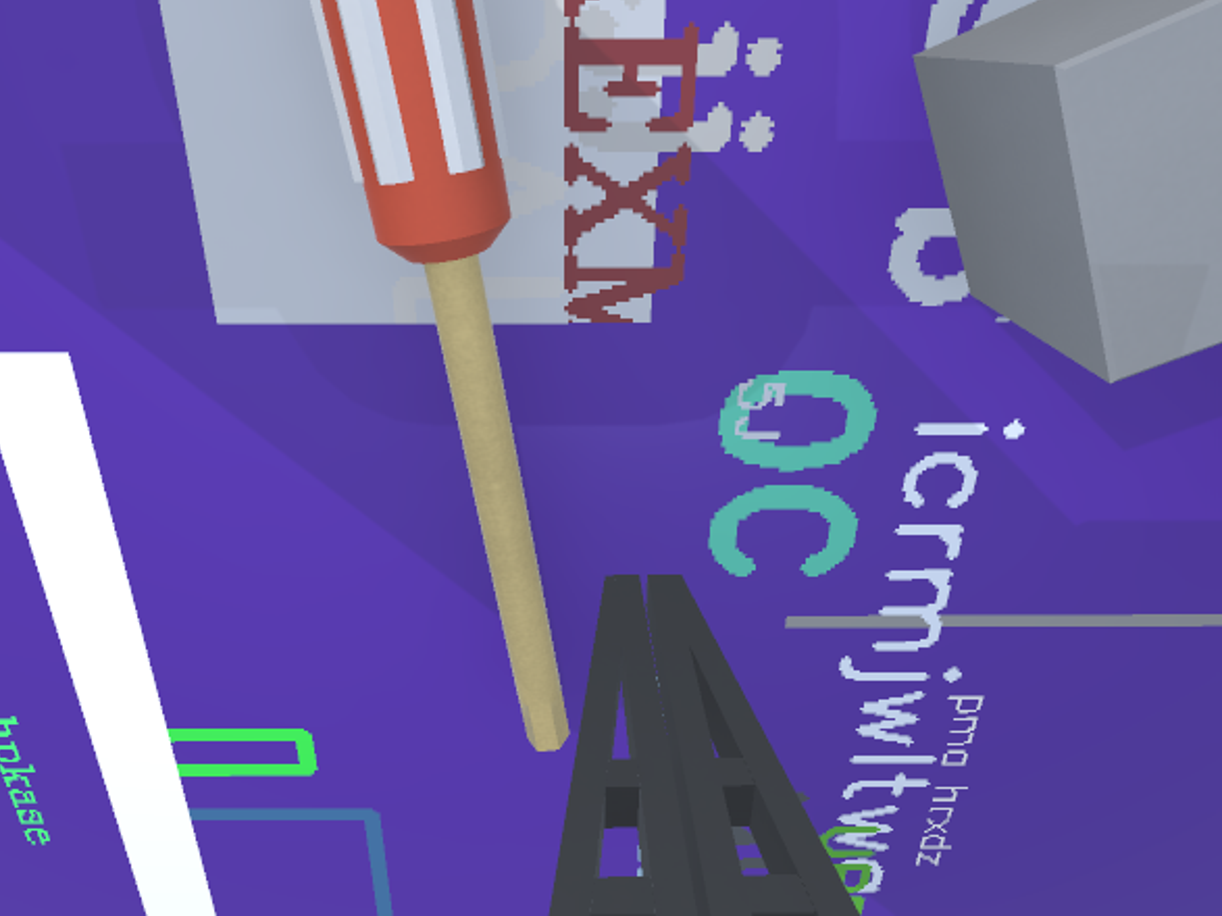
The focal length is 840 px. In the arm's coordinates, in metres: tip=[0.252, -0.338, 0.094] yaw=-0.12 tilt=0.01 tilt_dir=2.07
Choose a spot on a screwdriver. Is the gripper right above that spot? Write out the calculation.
Screwdriver: pixel (438, 205)
Going straight down, the gripper lands at: (620, 448)
Gap right in the picture ≈ -0.022 m
Gap up in the picture ≈ 0.039 m
Picture right, in the arm's axes = (cos(yaw), sin(yaw)) = (cos(-0.12), sin(-0.12)) = (0.993, -0.120)
Picture up, in the arm's axes = (-sin(yaw), cos(yaw)) = (0.120, 0.993)
Move = gap right * picture right + gap up * picture up = -0.022 * (0.993, -0.120) + 0.039 * (0.120, 0.993) = (-0.017, 0.041) m
Target = tip + move = (0.252, -0.338) + (-0.017, 0.041) = (0.235, -0.297) m
Distance to move = sqrt((-0.017)^2 + 0.041^2) = 0.044 m
Lined up (within 0.02 m)? 0.044 >= 0.02, so no
